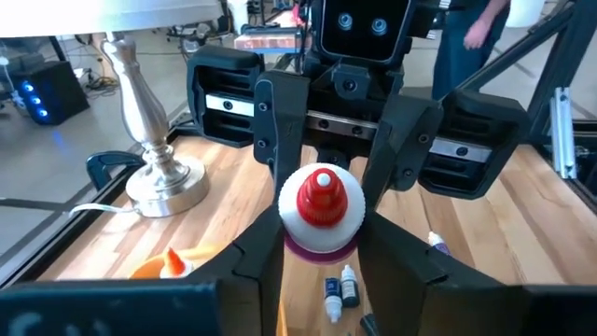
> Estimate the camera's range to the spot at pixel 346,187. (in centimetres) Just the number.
9.8
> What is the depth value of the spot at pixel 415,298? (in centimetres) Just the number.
6.5
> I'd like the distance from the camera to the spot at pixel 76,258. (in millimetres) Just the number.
410
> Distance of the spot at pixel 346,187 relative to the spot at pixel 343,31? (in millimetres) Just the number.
106
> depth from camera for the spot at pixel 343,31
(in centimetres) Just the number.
16.5
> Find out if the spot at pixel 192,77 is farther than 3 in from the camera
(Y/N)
Y
